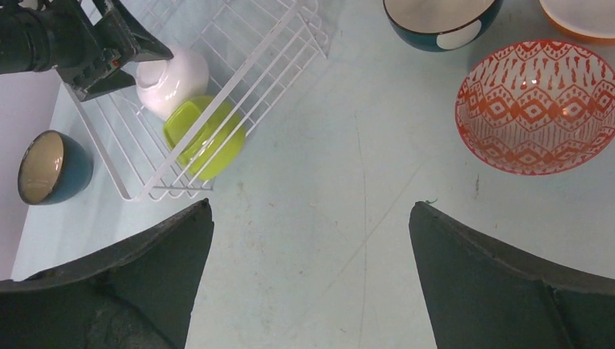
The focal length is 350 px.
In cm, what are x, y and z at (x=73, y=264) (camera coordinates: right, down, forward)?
(-5.6, 2.2, 8.3)

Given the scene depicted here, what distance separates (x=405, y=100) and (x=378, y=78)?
4.5cm

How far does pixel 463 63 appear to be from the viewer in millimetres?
360

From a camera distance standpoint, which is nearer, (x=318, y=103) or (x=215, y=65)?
(x=318, y=103)

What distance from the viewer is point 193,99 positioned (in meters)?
0.430

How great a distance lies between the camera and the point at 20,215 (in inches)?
28.54

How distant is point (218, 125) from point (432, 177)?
0.244 m

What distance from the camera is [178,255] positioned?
0.112 metres

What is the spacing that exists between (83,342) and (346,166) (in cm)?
34.2

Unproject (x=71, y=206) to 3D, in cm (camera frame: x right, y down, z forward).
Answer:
(-41.3, 5.6, 61.0)

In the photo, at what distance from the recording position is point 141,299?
88 millimetres

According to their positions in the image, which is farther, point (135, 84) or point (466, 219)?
point (135, 84)

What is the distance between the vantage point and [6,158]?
70.3cm

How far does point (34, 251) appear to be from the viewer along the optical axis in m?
0.631

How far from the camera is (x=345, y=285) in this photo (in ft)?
1.205

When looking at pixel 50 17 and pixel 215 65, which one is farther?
pixel 215 65

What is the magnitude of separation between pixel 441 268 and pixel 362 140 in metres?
0.291

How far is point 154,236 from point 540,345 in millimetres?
98

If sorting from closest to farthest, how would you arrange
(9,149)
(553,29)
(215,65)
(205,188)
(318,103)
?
(553,29), (318,103), (205,188), (215,65), (9,149)

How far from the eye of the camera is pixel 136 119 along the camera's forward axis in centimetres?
58.2

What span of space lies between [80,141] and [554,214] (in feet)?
2.392

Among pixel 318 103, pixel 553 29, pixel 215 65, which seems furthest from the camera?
pixel 215 65

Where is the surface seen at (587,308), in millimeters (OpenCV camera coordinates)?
(44, 21, 53)
